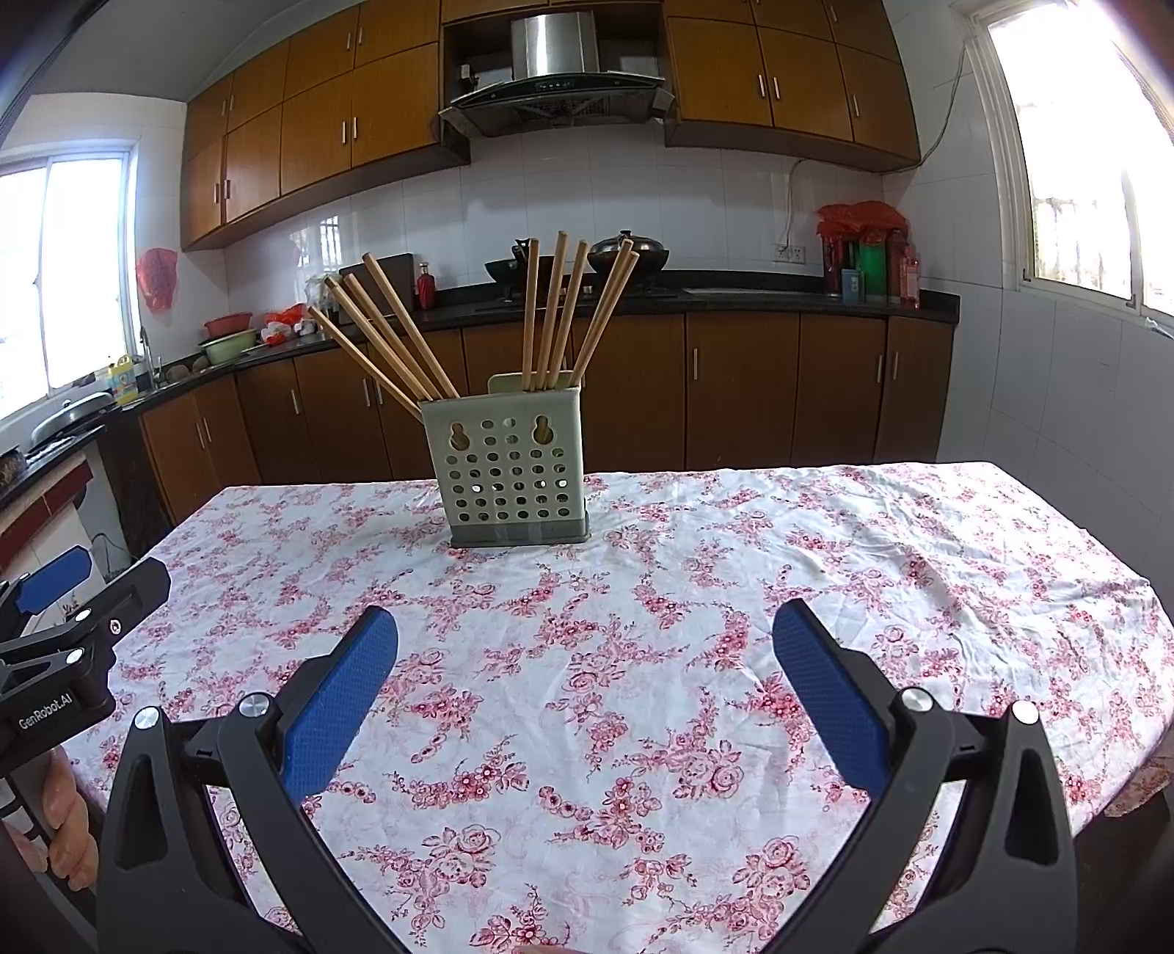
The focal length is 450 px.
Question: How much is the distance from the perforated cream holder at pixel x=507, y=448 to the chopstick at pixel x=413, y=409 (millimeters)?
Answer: Roughly 85 mm

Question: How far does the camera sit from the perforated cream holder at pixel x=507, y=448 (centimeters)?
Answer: Roughly 35.1 cm

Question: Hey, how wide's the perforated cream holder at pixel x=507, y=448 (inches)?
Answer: Roughly 4.8 in

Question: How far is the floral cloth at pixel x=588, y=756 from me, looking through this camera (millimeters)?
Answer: Roughly 201 mm

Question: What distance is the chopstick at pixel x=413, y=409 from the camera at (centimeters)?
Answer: Roughly 34.6 cm

